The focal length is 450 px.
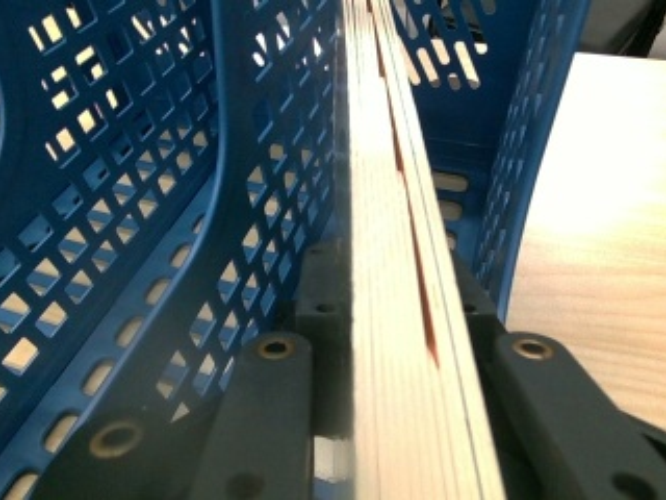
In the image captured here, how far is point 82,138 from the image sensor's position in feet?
0.62

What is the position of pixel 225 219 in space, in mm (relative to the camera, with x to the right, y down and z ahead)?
(-34, -10, 143)

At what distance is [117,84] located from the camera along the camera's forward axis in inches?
8.38

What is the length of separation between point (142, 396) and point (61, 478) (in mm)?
54

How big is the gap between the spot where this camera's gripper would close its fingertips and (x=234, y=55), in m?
0.07

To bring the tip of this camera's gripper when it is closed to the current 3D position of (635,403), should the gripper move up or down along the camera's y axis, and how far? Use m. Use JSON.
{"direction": "down", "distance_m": 0.057}

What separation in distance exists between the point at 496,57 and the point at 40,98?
0.22m

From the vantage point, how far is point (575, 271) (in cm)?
23.0

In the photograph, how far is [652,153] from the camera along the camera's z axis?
28.8 centimetres

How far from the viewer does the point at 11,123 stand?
0.16m

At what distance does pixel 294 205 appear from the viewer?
0.669 feet

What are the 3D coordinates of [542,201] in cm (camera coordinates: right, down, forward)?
(12.3, -2.9, 26.5)

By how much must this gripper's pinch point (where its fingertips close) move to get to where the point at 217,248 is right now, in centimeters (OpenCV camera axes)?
(-4.6, -0.7, 2.9)

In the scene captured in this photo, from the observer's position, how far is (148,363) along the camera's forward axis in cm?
10.2

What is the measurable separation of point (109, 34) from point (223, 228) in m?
0.12

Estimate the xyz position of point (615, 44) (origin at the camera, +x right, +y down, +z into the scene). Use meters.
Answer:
(0.503, -0.366, 0.796)

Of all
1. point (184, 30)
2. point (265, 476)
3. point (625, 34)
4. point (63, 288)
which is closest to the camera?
point (265, 476)

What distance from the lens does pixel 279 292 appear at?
0.21 meters

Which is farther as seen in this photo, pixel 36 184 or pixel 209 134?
pixel 209 134

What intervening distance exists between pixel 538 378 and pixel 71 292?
8.83 inches

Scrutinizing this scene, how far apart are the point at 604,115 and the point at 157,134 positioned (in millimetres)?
298

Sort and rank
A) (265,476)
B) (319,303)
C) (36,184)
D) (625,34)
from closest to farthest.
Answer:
1. (265,476)
2. (319,303)
3. (36,184)
4. (625,34)

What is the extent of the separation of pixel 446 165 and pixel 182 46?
0.549ft

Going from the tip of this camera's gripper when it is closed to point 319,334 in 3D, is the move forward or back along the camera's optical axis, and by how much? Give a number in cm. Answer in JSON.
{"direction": "back", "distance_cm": 3.3}

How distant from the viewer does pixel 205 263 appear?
0.447ft

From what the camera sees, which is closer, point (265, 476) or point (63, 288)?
point (265, 476)

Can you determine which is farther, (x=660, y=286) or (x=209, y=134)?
(x=209, y=134)
